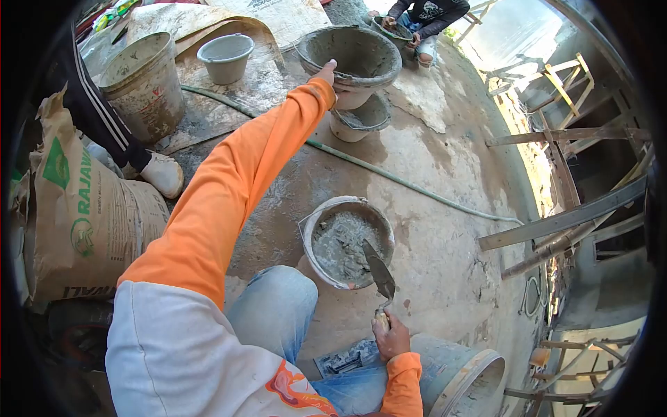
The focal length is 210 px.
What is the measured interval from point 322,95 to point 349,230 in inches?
15.33

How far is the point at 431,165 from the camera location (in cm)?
96.9

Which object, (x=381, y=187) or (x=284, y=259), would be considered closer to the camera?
(x=284, y=259)

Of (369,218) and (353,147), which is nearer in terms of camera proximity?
(369,218)

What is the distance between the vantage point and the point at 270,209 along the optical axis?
2.235 ft

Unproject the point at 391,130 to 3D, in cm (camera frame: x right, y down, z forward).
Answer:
(26.1, -39.9, 94.1)

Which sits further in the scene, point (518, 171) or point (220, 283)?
point (518, 171)

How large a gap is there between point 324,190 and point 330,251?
247mm

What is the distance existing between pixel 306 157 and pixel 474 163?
3.410 ft

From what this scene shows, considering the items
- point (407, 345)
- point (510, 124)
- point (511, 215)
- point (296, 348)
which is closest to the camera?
point (296, 348)

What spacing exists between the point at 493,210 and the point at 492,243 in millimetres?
340

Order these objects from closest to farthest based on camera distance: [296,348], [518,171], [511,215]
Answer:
[296,348], [511,215], [518,171]

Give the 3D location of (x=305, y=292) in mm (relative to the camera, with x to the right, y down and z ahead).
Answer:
(-51, 130, 335)

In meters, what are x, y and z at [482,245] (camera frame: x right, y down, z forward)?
(0.764, 0.161, 0.920)

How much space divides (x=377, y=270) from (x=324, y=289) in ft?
0.791

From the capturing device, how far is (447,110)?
1179 millimetres

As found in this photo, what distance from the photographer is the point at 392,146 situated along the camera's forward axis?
92.3cm

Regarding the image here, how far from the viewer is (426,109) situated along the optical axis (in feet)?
3.568

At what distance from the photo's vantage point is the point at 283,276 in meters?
0.339

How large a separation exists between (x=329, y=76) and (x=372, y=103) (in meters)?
0.516

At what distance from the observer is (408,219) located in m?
0.838

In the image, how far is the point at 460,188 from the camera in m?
0.999

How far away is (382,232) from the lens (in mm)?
620
